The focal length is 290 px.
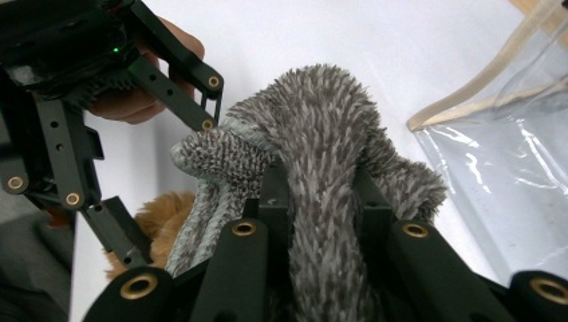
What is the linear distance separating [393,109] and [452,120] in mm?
53

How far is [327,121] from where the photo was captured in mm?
91

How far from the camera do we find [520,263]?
206mm

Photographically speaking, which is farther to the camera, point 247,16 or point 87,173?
point 247,16

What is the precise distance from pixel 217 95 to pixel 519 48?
17.9 centimetres

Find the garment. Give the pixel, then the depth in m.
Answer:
(322, 133), 0.089 m

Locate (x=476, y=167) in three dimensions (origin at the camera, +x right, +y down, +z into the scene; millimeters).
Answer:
(163, 5, 245)

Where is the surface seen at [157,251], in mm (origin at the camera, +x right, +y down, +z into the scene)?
(-57, 41, 131)

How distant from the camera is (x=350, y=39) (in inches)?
12.91

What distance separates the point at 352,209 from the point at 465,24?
367mm

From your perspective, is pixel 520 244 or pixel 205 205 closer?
pixel 205 205

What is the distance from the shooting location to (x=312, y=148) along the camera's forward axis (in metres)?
0.09

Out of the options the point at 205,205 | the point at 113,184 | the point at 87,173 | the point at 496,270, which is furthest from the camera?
the point at 113,184

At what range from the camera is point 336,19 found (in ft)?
1.14

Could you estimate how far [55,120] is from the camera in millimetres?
126

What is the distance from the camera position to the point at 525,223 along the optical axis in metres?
0.22

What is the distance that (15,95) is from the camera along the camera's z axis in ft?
0.41

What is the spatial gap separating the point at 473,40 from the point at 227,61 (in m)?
0.28
